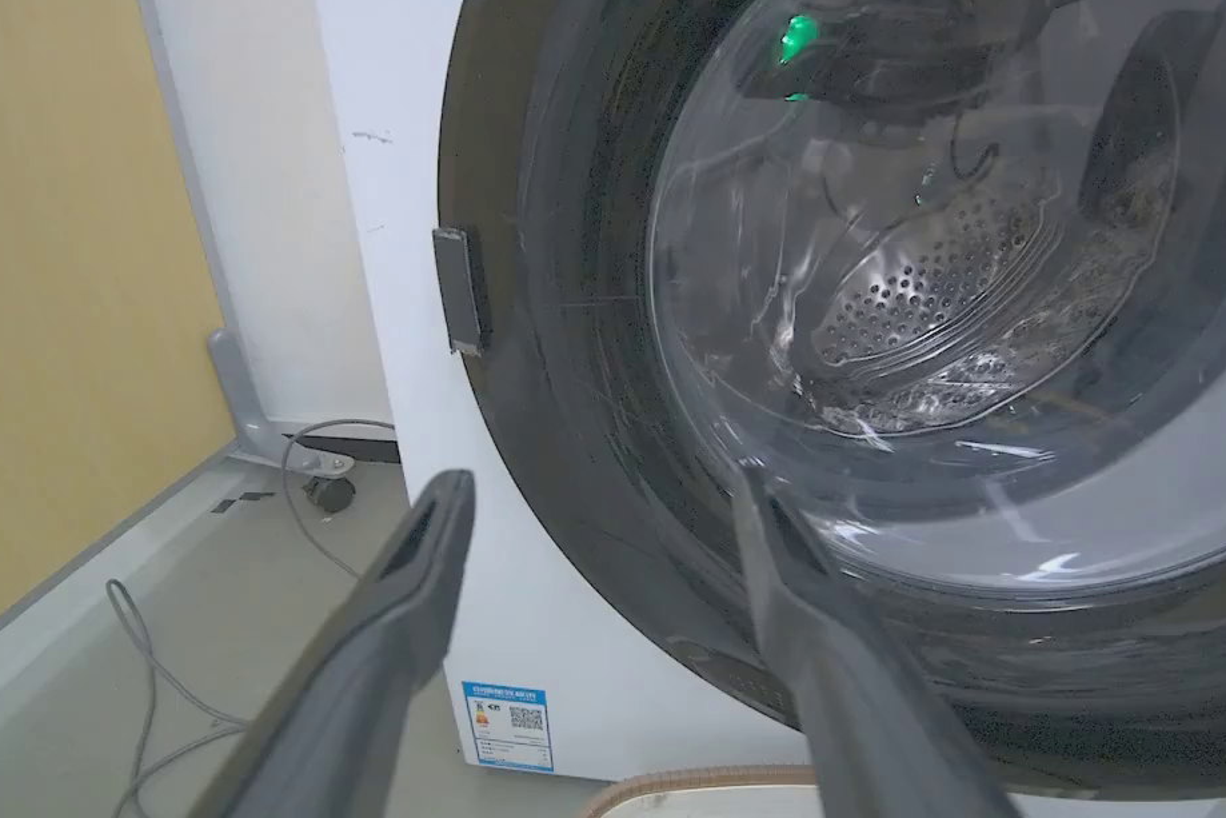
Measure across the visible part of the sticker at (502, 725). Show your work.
True span: about 7.1 cm
Edges: (467, 722), (550, 731)
Span in the image = sqrt((550 - 467)^2 + (731 - 722)^2) = 83 px
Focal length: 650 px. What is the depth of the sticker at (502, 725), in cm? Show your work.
Depth = focal length * true span / span in the image = 650 * 7.1 / 83 = 55.6 cm
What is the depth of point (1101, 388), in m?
0.356
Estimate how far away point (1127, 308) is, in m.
0.337
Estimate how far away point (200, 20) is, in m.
0.785
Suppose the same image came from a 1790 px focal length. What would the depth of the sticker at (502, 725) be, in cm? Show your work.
Depth = focal length * true span / span in the image = 1790 * 7.1 / 83 = 153.1 cm
